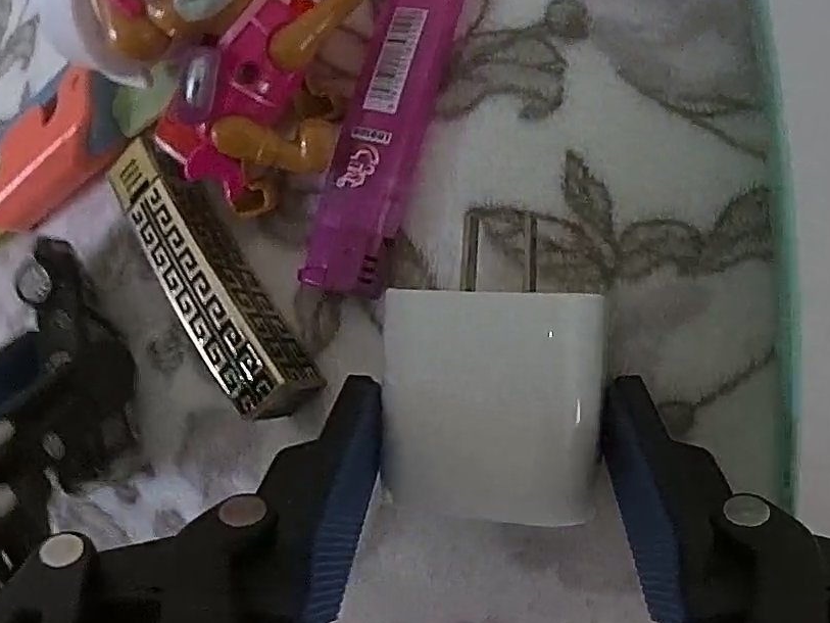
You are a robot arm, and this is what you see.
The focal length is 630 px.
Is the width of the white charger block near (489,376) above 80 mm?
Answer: no
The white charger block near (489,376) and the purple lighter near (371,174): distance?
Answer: 2 in
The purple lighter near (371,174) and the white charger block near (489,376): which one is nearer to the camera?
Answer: the white charger block
